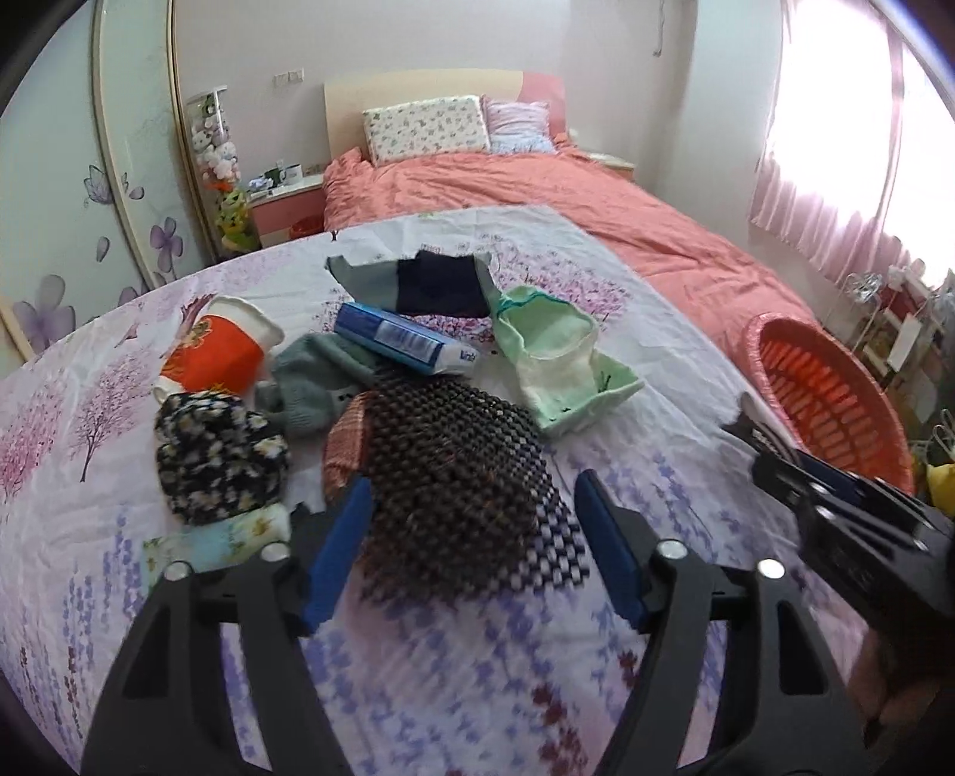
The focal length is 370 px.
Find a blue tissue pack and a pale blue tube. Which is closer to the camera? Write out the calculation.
Blue tissue pack: at (406, 341), depth ≈ 17.0 cm
Pale blue tube: at (209, 541), depth ≈ 12.1 cm
Depths: 12.1 < 17.0
Closer: pale blue tube
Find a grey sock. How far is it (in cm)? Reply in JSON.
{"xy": [317, 382], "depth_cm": 17.3}
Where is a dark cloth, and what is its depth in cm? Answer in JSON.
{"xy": [436, 287], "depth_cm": 20.4}
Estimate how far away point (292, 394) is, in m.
0.17
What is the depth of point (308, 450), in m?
0.17
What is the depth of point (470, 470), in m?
0.14
